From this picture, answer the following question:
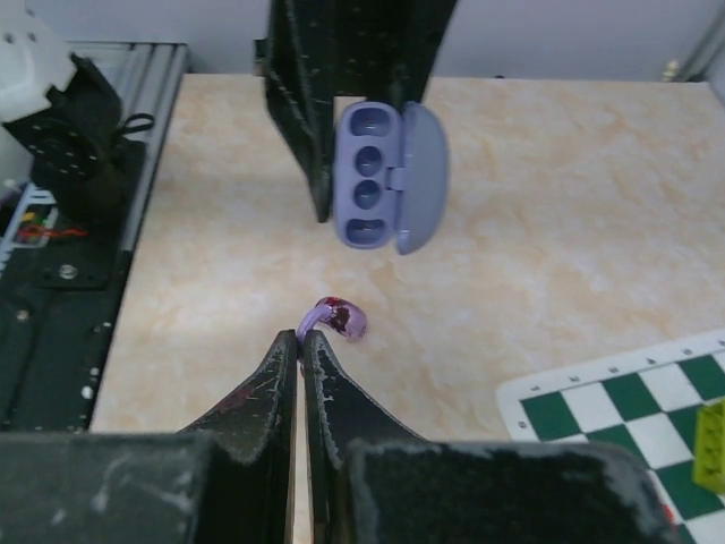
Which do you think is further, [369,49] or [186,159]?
[186,159]

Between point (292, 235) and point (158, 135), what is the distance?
8.68 inches

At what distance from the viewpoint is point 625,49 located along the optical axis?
72.9cm

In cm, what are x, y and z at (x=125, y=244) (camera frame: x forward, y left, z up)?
(46.5, 23.5, 2.8)

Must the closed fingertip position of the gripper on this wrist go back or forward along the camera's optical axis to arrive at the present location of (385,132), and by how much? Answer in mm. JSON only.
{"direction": "forward", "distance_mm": 60}

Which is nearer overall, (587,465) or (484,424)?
(587,465)

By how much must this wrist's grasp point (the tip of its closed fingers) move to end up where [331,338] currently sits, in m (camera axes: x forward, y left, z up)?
(0.283, 0.010, -0.037)

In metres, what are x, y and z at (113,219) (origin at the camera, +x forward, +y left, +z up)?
(0.471, 0.250, 0.053)

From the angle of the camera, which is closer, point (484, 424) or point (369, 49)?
point (369, 49)

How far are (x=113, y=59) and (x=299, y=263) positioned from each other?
1.396ft

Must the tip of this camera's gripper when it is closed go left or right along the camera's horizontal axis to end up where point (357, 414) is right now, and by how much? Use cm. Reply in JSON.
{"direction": "right", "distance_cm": 1.7}

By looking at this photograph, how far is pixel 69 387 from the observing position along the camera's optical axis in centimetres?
37.9

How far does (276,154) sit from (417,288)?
0.230m

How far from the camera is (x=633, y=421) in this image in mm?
414

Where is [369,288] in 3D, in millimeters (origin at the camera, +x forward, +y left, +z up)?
(464, -6, -15)

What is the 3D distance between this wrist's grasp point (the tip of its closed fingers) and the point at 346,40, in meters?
0.159

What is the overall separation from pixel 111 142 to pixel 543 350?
1.390 feet

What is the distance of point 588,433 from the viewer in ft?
1.325

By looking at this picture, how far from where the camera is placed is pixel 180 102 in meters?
0.598

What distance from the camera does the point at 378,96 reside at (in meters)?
0.247

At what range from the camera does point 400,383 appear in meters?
0.413

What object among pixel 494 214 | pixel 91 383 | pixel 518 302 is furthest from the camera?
pixel 494 214

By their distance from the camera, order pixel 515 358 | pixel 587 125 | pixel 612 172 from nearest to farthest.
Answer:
pixel 515 358 → pixel 612 172 → pixel 587 125

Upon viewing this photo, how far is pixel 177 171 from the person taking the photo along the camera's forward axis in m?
0.530

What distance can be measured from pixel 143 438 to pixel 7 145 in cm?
65.2

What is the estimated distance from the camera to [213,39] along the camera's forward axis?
2.191 feet

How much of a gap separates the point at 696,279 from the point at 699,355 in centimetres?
8.8
